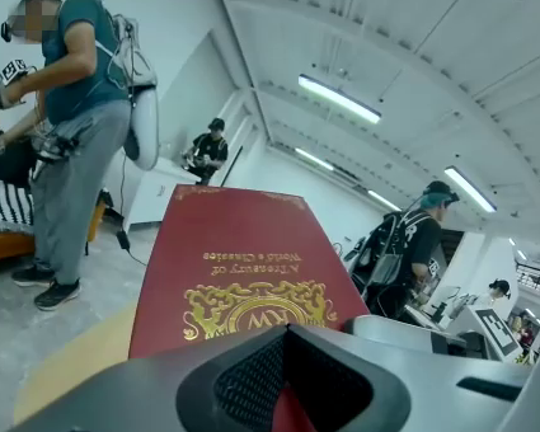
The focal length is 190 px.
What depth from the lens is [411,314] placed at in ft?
3.377

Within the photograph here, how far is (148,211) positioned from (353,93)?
3050 millimetres

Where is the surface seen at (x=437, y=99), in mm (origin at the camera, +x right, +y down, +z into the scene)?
(1855, -1362, 1534)

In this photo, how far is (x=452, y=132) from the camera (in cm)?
178.0

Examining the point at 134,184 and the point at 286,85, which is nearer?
the point at 134,184

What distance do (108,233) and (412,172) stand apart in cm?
464.6

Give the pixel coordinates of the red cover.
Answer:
[238,271]

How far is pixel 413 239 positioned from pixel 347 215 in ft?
13.758

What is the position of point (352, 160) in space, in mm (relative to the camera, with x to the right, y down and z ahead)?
(2124, -1465, 4647)

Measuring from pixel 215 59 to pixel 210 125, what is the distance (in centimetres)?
98.8

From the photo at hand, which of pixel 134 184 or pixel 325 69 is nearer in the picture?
pixel 134 184

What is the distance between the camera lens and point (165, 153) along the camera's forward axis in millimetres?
2389

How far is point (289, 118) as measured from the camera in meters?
4.255

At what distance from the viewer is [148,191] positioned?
5.809 feet

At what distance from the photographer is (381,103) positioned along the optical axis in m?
2.226

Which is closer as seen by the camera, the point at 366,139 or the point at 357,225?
the point at 366,139

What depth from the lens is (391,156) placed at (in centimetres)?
310.9

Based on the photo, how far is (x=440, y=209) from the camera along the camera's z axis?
3.188 feet
